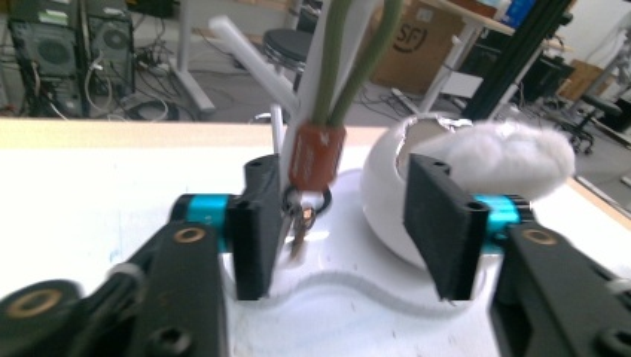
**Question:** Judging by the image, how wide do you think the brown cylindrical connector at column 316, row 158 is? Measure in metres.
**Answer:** Approx. 0.021 m

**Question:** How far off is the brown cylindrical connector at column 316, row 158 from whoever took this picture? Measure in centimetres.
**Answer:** Approx. 14.0 cm

